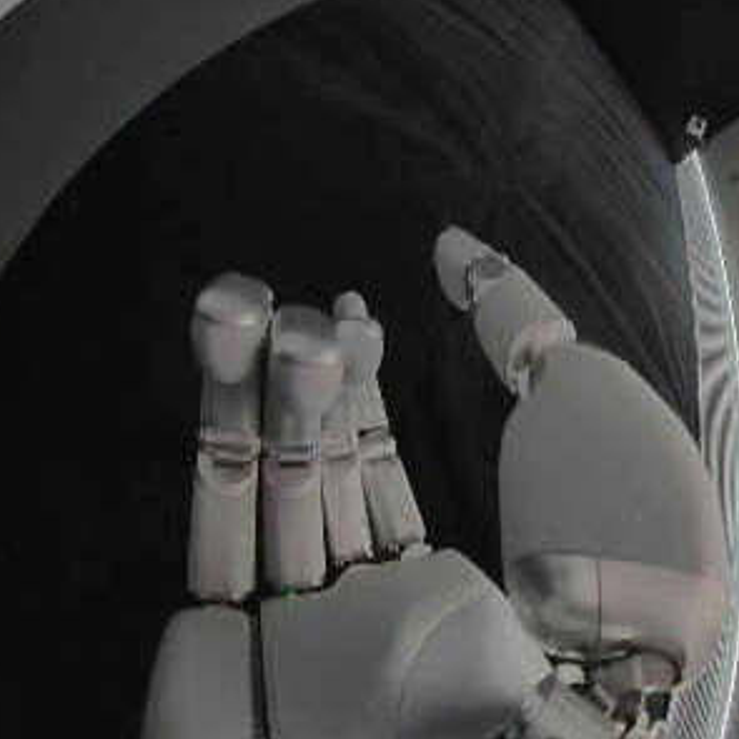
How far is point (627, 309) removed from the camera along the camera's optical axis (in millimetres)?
945

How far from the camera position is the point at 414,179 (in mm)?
722

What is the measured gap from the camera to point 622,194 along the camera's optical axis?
1.185 meters

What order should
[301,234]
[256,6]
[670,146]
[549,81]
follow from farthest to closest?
[670,146] > [549,81] > [301,234] > [256,6]

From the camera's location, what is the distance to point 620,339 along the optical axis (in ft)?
2.872

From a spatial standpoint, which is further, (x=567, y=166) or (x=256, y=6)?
(x=567, y=166)

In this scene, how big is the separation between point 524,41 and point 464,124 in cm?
91.3

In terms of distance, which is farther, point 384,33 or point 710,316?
point 710,316

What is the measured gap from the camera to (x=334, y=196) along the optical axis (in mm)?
631

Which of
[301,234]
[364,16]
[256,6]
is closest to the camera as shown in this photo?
[256,6]

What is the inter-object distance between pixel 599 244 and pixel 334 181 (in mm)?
943

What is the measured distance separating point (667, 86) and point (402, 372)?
3264 millimetres

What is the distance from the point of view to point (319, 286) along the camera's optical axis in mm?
572

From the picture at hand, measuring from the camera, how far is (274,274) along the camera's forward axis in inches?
21.35

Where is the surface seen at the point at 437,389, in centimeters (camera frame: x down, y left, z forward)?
(3.0, -12.2, 60.3)

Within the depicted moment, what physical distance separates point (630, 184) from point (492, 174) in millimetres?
1102

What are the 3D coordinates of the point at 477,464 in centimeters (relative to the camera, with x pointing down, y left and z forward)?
(14.1, -19.4, 58.7)

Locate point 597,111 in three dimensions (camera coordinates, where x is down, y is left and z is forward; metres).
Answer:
(-1.149, -1.197, 1.348)

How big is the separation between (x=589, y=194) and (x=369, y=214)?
96.7 cm

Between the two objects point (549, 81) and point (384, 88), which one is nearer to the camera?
point (384, 88)

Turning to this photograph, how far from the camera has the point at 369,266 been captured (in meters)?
0.620

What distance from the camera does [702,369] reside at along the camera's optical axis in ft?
3.661

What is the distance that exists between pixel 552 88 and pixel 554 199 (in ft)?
2.169
